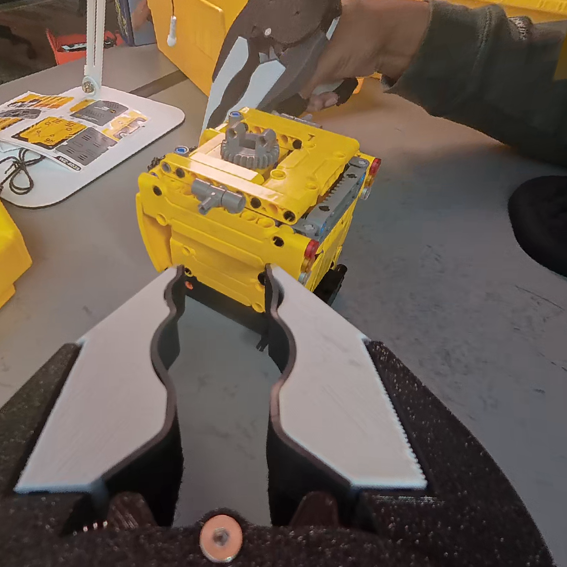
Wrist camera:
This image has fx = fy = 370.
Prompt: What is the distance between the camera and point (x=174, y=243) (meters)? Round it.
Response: 0.19 m

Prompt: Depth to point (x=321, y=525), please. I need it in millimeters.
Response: 56 mm

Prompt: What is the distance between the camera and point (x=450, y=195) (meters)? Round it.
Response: 0.37 m

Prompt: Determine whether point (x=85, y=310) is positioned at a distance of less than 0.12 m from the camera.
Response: no

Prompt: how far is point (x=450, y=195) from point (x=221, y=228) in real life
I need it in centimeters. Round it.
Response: 28 cm

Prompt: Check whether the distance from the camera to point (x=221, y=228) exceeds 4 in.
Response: yes

